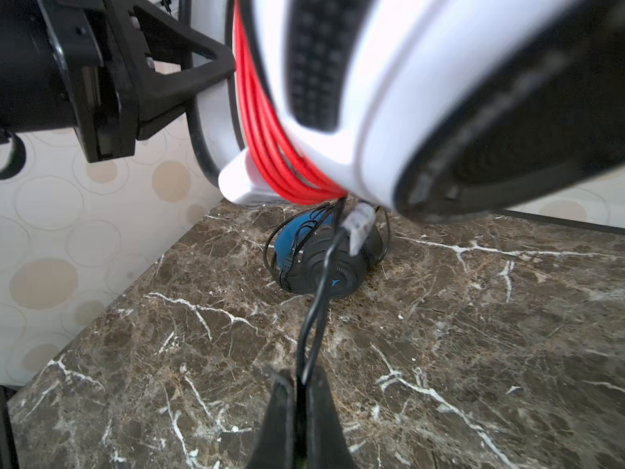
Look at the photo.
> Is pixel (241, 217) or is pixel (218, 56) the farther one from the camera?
pixel (241, 217)
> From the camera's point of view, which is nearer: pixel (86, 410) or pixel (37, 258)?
pixel (86, 410)
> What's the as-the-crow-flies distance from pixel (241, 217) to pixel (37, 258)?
0.414m
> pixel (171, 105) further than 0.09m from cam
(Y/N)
Y
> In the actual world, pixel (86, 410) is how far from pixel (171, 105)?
0.518m
